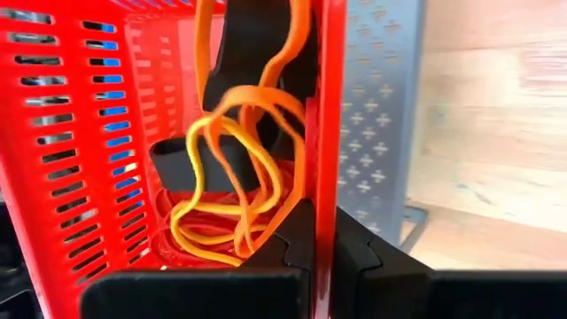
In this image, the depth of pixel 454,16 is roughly 239 millimeters.
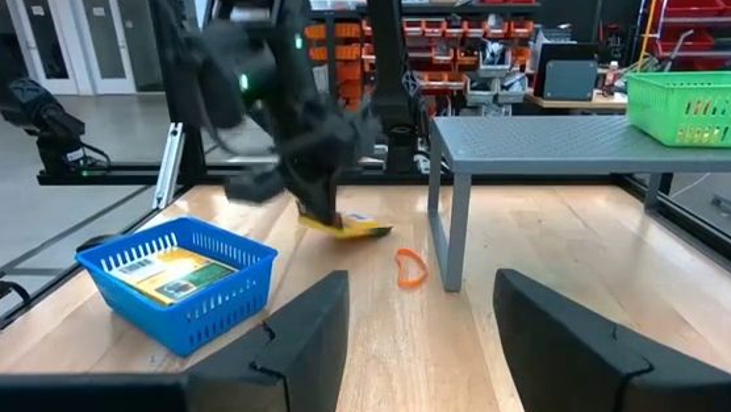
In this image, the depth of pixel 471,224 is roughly 566 millimeters.
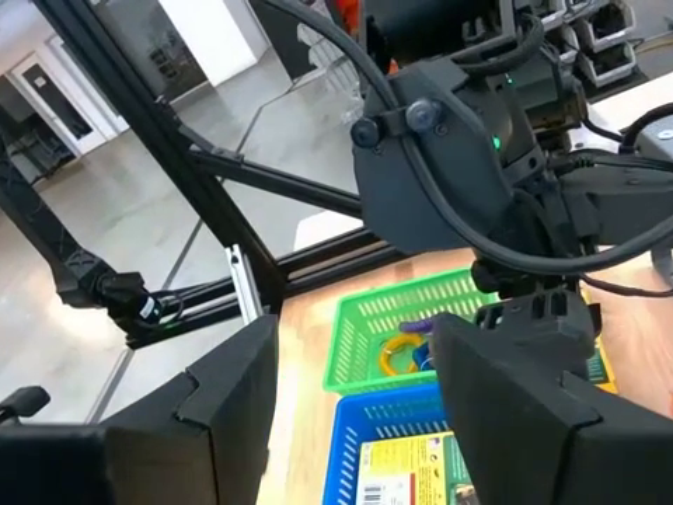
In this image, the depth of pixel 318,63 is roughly 2538 millimeters.
